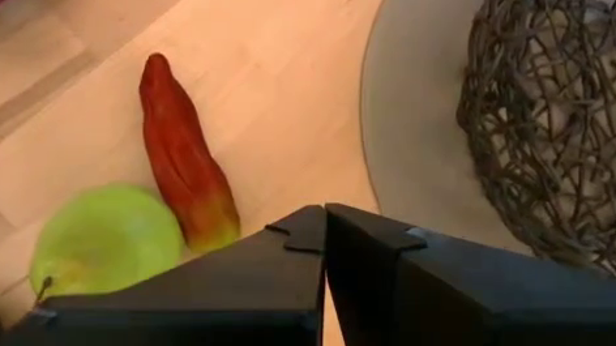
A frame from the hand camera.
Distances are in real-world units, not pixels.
Input: Distance, point (x=292, y=98) to point (x=430, y=95)?
Output: Close to 11.0 cm.
Input: Distance, point (x=31, y=101) to point (x=325, y=186)?
Output: Close to 19.6 cm.
Input: Distance, point (x=208, y=144) to point (x=384, y=259)?
Output: Close to 22.2 cm.
Input: With point (x=31, y=101) as zero, what's the depth of point (x=292, y=98)?
Output: That's about 5.3 cm.
Input: Ranking point (x=430, y=95) and point (x=51, y=179) by distance from the camera, which comes out farther?
Output: Looks like point (x=430, y=95).
